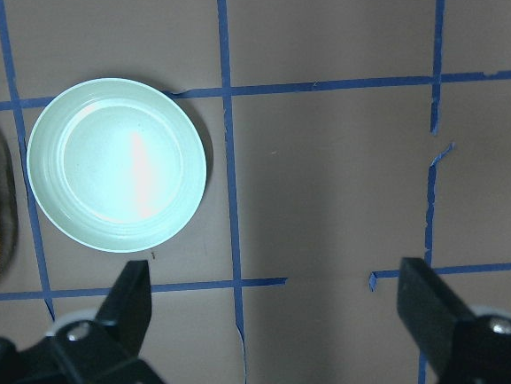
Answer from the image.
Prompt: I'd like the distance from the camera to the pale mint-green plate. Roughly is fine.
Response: Approximately 480 millimeters

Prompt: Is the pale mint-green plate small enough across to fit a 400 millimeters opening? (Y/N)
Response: Y

